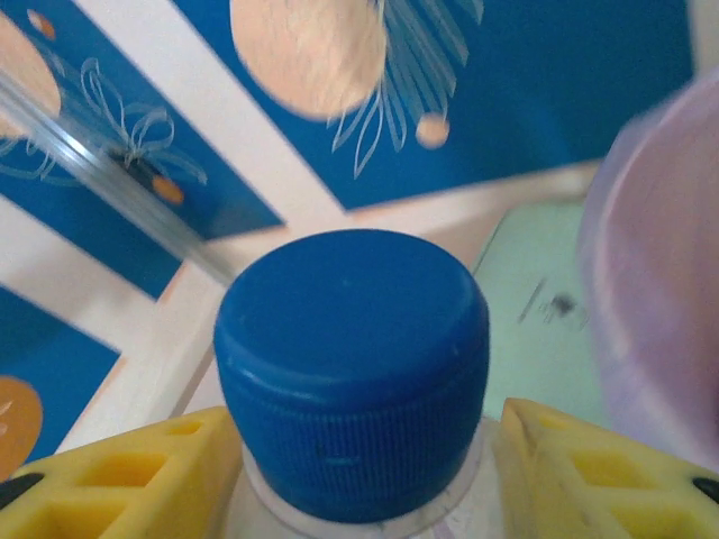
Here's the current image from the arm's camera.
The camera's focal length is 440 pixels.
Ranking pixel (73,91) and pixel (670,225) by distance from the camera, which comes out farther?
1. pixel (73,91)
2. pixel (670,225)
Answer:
1
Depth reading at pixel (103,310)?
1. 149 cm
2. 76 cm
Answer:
2
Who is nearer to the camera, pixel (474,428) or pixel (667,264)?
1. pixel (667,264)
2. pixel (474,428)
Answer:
2
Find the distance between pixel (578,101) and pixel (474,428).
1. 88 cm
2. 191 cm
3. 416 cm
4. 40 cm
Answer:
4
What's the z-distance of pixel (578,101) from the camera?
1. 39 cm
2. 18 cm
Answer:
1
